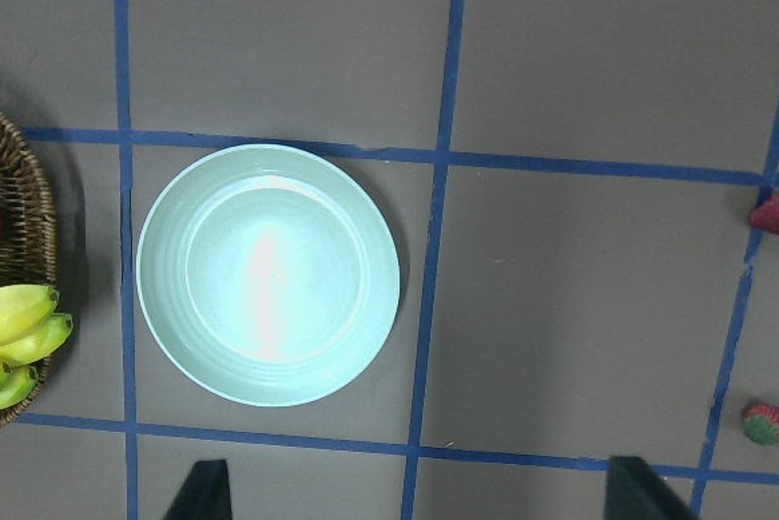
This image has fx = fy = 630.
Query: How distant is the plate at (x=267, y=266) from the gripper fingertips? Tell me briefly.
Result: roughly 34.5 centimetres
